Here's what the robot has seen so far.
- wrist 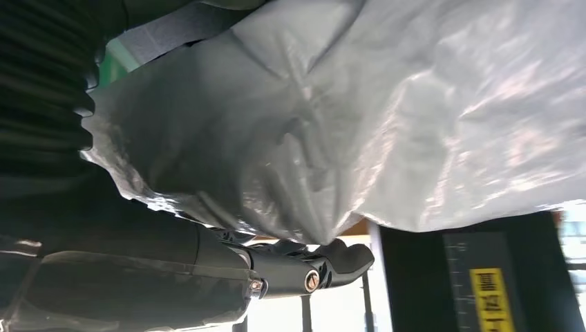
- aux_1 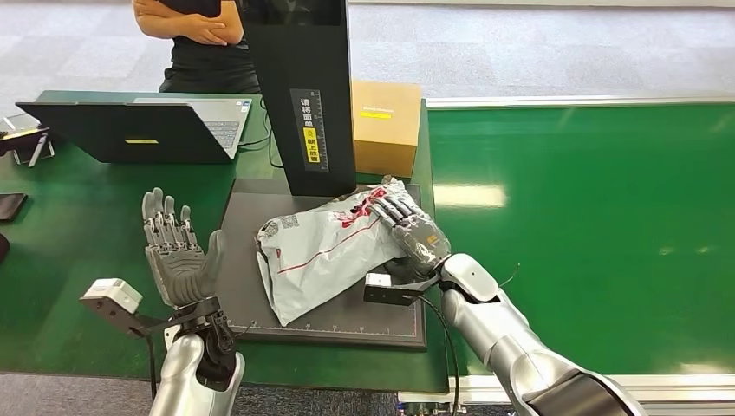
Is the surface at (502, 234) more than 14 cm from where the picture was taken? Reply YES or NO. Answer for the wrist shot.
YES
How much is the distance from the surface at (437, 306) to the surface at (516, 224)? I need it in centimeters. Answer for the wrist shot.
9.5 cm
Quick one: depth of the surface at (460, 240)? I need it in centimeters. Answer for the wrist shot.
24.4 cm
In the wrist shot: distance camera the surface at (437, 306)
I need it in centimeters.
23.1 cm
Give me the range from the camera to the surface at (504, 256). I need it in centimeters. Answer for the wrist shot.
23.7 cm
